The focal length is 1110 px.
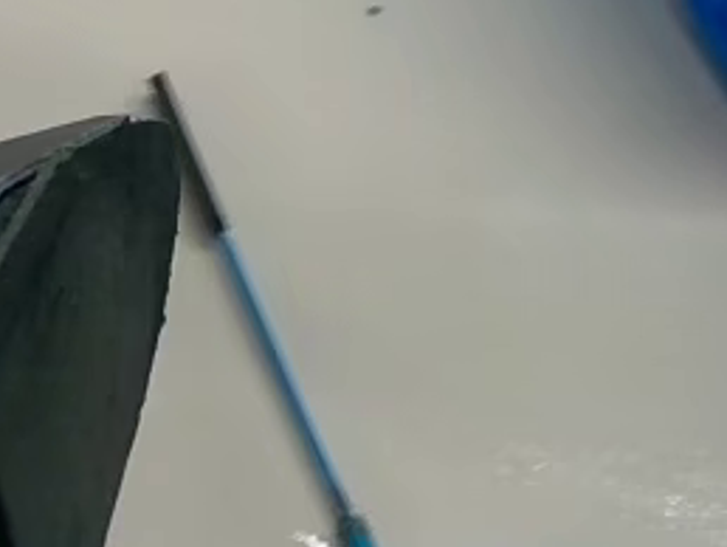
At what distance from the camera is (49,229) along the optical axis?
72mm

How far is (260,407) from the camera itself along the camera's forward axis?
0.713 ft

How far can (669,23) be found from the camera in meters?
0.275

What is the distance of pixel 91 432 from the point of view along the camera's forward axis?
7.9cm

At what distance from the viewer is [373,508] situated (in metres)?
0.208

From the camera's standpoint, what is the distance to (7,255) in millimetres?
68
